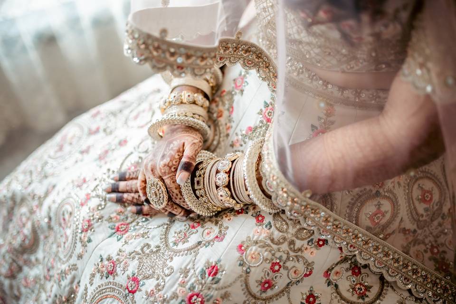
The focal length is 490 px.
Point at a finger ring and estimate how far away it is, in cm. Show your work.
Pixel: (156, 193)
Opposite edges: (152, 178), (161, 207)
Apparent size = √((161 - 152)² + (207 - 178)²) = 30 px
True size ≈ 3.5 cm
Depth = focal length × true size / apparent size = 490 × 3.5 / 30 = 57.2 cm
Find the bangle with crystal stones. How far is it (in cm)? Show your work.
Pixel: (189, 191)
Opposite edges: (198, 213), (200, 151)
Apparent size = √((200 - 198)² + (213 - 151)²) = 62 px
True size ≈ 6.9 cm
Depth = focal length × true size / apparent size = 490 × 6.9 / 62 = 54.5 cm
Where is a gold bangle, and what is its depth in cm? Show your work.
Pixel: (252, 178)
Opposite edges: (249, 147), (263, 209)
Apparent size = √((263 - 249)² + (209 - 147)²) = 64 px
True size ≈ 6.3 cm
Depth = focal length × true size / apparent size = 490 × 6.3 / 64 = 48.2 cm
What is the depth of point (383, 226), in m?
0.472
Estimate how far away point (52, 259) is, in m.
0.633
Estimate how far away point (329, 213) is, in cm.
45.5
